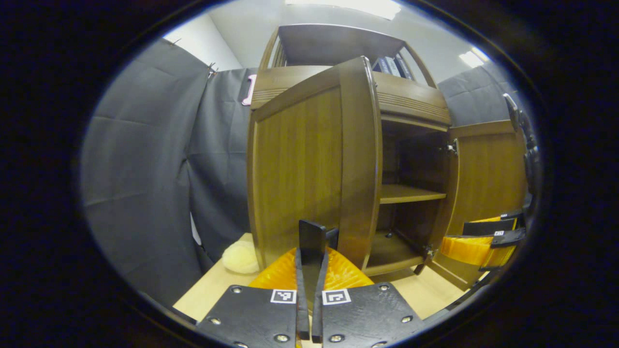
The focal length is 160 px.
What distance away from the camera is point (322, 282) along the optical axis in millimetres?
77

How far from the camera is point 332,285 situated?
7.4 cm

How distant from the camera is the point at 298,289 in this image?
0.070m

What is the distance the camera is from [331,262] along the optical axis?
102 millimetres

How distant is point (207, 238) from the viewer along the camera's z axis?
0.898 m

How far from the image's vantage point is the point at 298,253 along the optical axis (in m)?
0.120

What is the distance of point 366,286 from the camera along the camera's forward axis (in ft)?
0.208

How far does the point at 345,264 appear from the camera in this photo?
0.097 meters
